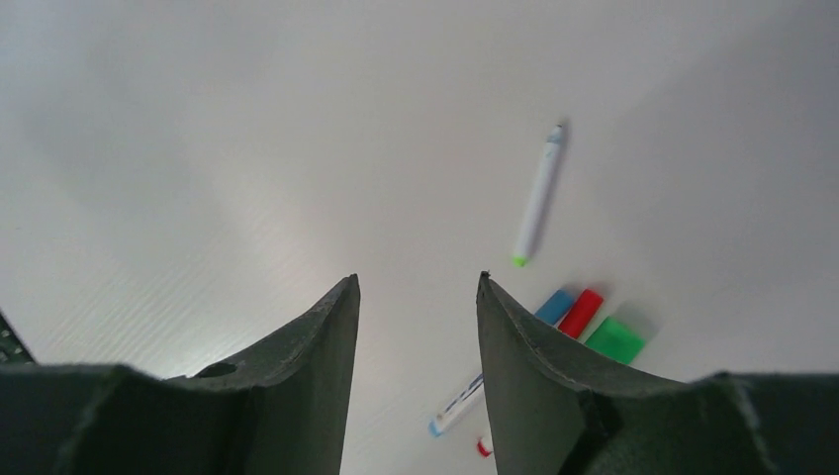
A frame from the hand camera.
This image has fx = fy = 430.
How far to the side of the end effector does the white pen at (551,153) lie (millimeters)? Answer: The off-center distance of the white pen at (551,153) from the gripper centerline is 74 mm to the right.
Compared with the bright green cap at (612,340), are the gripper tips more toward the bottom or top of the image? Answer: The gripper tips are nearer the top of the image than the bright green cap at (612,340).
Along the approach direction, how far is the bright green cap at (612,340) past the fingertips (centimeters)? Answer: Along where the gripper points, the separation between its tips and the bright green cap at (612,340) is 2.2 cm.
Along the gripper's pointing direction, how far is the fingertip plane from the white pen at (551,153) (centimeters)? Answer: The gripper's remaining advance to be level with the white pen at (551,153) is 10.6 cm.
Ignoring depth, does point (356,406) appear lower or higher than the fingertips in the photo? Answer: Point (356,406) is lower in the photo.
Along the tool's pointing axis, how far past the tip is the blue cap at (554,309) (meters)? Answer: Measured along the approach axis, the fingertips are short of the blue cap at (554,309) by 0.042 m.
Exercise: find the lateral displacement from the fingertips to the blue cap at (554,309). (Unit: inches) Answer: The left/right gap between the gripper fingers and the blue cap at (554,309) measures 3.1 in to the right.
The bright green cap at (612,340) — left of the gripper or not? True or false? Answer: False
